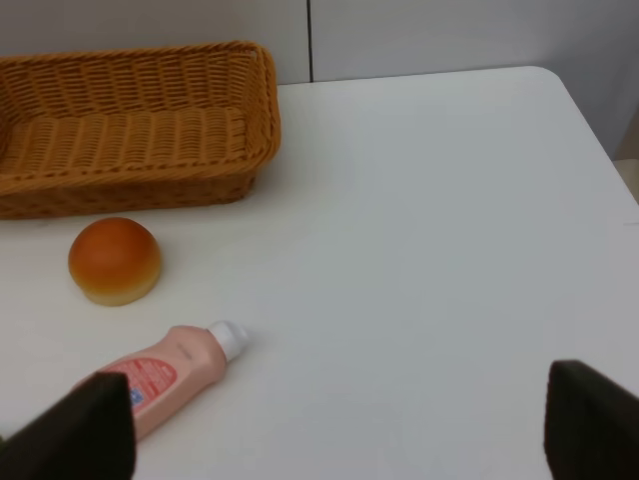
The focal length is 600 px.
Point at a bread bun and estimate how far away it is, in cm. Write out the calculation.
Pixel: (115, 260)
Edges: (86, 226), (143, 295)
Span in the image = sqrt((143 - 86)^2 + (295 - 226)^2) = 89 px
Physical span ≈ 6.8 cm
Depth = focal length * physical span / span in the image = 600 * 6.8 / 89 = 45.8 cm
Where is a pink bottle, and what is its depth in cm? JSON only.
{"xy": [165, 378], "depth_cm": 39.0}
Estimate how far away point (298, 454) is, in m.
0.385
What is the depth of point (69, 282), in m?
0.491
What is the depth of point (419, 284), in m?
0.473
